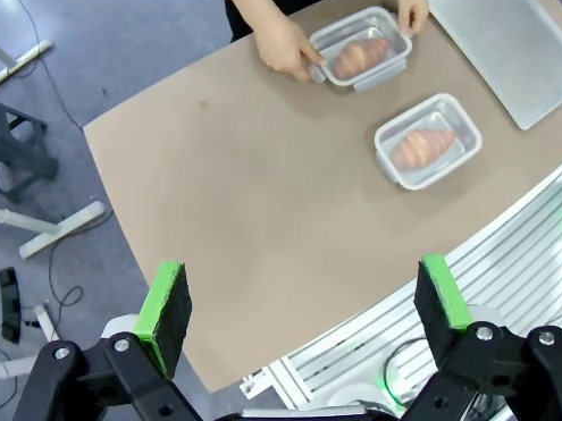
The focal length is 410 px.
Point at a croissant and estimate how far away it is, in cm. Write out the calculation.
Pixel: (422, 145)
Endpoints: (411, 132), (433, 161)
Apparent size = sqrt((433 - 411)**2 + (161 - 132)**2) = 36 px
True size ~ 6.9 cm
Distance from the camera = focal length * true size / apparent size = 410 * 6.9 / 36 = 78.6 cm
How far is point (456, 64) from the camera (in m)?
0.85
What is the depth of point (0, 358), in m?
1.40
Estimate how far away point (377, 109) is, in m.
0.81
